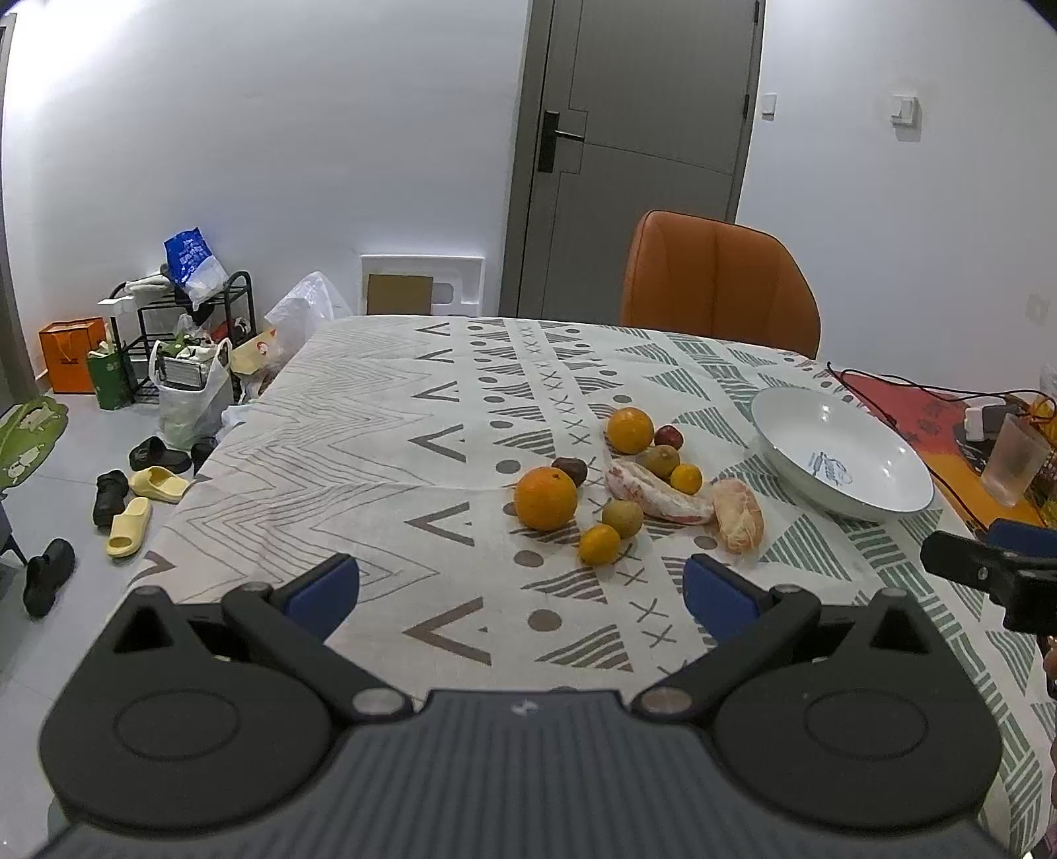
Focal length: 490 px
Input: Who's closer to the camera, the white plate at (831,448) or the tiny orange fruit at (545,496)? Answer in JSON.
Output: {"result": "tiny orange fruit"}
Input: Looking at the tiny orange fruit at (545,496), how wide is it? Measure in meters. Answer in JSON.
Output: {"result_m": 0.041}
